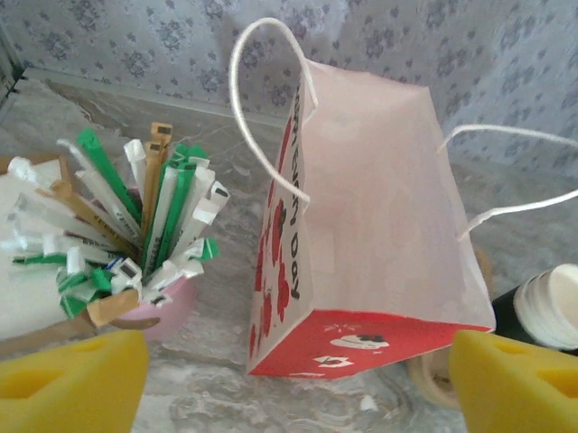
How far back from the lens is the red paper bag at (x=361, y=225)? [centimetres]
approximately 42.4 cm
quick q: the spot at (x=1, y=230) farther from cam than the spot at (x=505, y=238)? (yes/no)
no
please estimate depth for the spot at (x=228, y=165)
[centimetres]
approximately 54.1 cm
